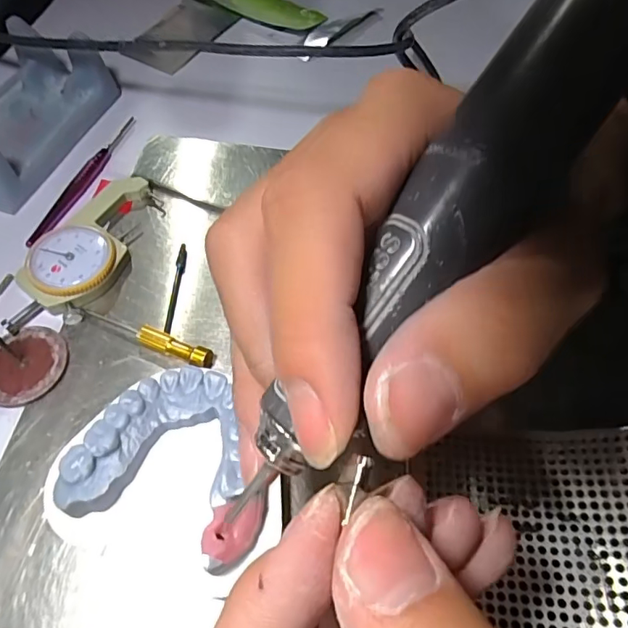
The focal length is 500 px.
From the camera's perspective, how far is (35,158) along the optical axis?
253 millimetres

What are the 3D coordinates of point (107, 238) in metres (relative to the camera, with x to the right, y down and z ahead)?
(-0.096, -0.036, 0.228)

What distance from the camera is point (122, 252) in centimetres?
23.0

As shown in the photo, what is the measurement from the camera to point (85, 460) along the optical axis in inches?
6.35

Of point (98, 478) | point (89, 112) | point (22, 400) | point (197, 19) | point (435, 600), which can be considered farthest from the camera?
point (197, 19)

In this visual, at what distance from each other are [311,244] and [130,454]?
11.6 centimetres

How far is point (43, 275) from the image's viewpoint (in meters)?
0.21

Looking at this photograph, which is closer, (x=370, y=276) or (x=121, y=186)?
(x=370, y=276)

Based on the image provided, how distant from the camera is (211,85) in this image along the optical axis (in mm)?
303

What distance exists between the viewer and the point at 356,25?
34.8cm

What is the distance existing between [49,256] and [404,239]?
0.18m

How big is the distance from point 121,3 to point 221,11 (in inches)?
4.47

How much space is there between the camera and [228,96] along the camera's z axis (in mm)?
301

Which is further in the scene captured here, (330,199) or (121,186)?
(121,186)

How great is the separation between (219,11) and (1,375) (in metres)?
0.29

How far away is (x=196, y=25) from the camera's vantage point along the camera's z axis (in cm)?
34.3

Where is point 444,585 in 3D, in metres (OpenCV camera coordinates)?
(0.020, 0.042, 0.084)

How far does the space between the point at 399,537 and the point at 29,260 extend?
0.660 ft

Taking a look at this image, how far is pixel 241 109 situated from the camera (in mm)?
300

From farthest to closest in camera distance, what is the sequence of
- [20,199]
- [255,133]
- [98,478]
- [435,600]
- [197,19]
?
[197,19] > [255,133] > [20,199] > [98,478] > [435,600]

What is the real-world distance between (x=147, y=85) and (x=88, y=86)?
3.8cm

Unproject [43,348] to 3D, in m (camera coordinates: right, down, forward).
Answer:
(-0.114, 0.014, 0.209)

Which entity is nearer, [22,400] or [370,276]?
[370,276]
